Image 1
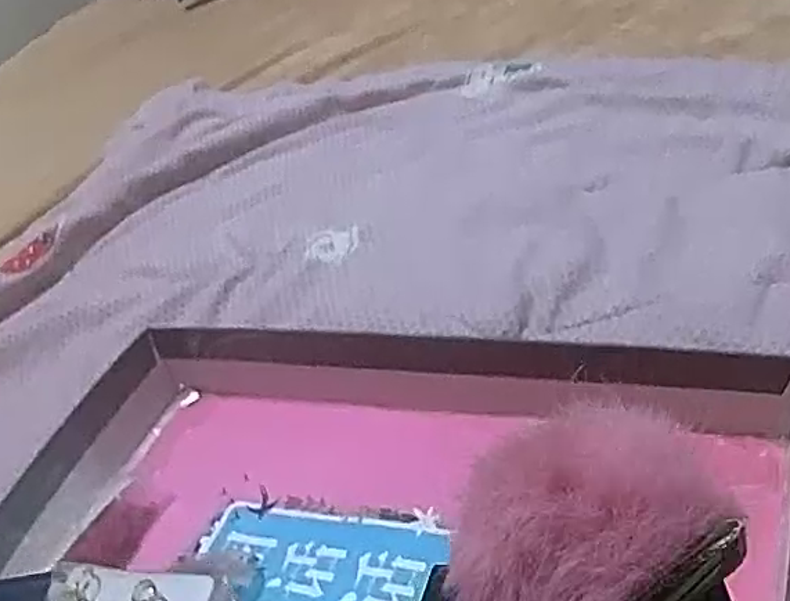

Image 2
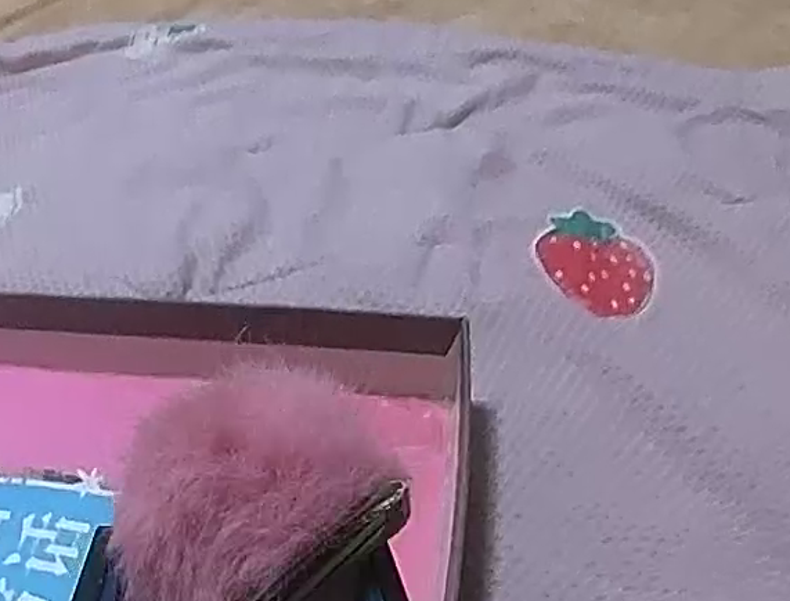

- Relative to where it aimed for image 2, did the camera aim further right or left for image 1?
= left
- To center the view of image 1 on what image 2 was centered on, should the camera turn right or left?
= right
